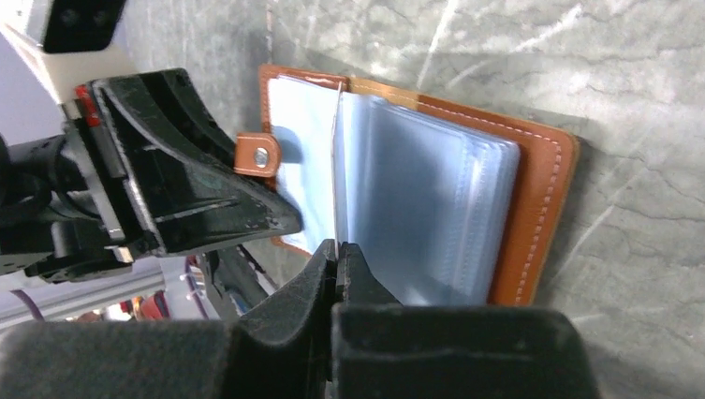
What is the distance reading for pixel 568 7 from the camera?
0.10 meters

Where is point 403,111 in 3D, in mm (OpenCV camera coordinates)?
(18, -31, 143)

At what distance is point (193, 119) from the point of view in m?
0.24

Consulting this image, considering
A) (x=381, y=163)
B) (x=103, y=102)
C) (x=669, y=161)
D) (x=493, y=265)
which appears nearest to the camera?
(x=669, y=161)

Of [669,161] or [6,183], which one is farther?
[6,183]

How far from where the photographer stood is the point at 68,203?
9.53 inches

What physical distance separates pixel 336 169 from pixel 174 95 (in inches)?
4.90

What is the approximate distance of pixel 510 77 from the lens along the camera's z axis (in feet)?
0.39

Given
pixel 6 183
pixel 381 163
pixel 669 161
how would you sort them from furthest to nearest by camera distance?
pixel 6 183
pixel 381 163
pixel 669 161

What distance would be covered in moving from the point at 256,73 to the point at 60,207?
146 millimetres

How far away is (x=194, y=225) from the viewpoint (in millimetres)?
232

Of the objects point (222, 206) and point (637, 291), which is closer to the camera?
point (637, 291)

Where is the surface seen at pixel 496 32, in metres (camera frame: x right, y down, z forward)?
(0.042, -0.049, 0.118)

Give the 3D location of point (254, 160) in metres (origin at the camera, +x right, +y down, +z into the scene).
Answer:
(-0.050, -0.020, 0.207)

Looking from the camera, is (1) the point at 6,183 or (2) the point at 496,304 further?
(1) the point at 6,183

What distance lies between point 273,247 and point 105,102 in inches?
5.58

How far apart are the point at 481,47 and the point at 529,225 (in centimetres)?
5.6

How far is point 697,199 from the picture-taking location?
0.285 ft

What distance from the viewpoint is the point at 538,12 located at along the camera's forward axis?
107 mm

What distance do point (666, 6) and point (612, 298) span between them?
71 mm

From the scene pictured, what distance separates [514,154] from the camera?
0.11 m

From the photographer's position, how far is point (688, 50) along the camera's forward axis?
83 millimetres

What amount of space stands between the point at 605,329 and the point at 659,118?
0.06 m
